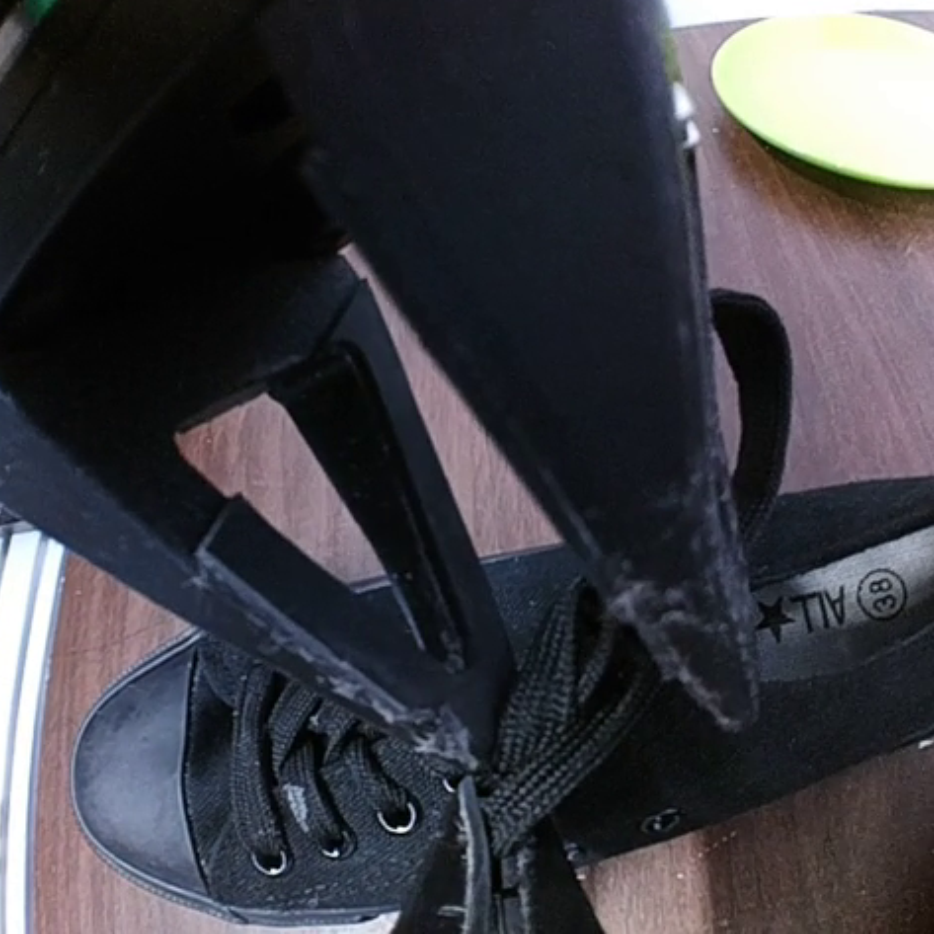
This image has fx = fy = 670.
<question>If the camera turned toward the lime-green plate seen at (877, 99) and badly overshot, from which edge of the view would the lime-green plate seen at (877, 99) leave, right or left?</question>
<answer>Left.</answer>
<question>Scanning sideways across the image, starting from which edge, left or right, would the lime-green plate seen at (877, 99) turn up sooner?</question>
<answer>Right.</answer>
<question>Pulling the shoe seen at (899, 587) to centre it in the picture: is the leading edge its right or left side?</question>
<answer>Left.</answer>
